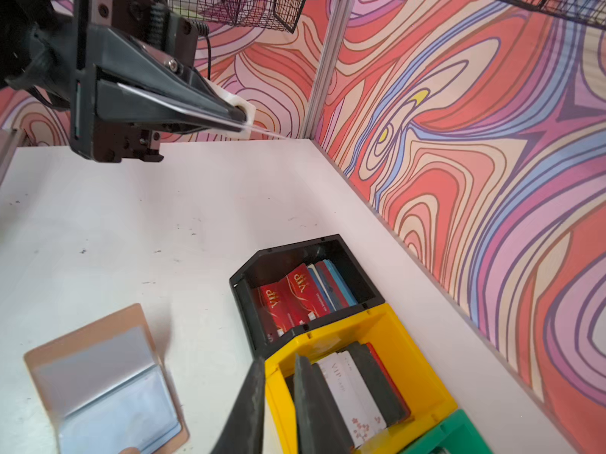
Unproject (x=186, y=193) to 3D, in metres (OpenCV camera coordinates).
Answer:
(-0.242, -0.065, 0.506)

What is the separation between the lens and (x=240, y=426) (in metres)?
0.062

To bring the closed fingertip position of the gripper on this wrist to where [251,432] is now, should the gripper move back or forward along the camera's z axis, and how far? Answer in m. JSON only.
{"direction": "back", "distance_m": 0.034}

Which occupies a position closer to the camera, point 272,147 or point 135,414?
point 135,414

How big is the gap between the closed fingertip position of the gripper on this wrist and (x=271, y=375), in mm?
226

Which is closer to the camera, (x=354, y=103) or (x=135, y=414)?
(x=135, y=414)

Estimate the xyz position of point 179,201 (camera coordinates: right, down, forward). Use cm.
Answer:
(-24.6, -4.7, 48.6)

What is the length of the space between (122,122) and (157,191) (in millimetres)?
386

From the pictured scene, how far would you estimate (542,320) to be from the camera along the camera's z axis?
0.421 meters

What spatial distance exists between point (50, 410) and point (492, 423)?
534 mm

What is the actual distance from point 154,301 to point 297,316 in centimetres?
20.6

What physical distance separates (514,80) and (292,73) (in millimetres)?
506

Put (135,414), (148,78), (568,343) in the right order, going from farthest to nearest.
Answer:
(568,343), (135,414), (148,78)

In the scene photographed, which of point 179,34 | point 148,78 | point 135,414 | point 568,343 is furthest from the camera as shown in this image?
point 568,343

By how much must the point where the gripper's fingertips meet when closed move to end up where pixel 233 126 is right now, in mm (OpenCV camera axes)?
(-34, -107, 53)

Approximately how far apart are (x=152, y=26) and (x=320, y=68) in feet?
2.176

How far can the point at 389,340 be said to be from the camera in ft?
1.134

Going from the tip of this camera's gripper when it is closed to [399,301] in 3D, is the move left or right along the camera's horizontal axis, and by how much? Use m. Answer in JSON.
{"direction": "right", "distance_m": 0.177}

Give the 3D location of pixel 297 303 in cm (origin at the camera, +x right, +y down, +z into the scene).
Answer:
(-1.1, 10.9, 39.0)

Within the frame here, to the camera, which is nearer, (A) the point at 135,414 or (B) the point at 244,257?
(A) the point at 135,414

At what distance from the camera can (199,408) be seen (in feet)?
0.921

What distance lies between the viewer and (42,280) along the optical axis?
1.044 feet

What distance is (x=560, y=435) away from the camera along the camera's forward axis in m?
0.394

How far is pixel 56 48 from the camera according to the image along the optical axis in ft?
0.507

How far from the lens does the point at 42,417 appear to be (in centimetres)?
23.5

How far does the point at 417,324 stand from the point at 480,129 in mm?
329

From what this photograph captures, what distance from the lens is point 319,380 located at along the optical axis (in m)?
0.322
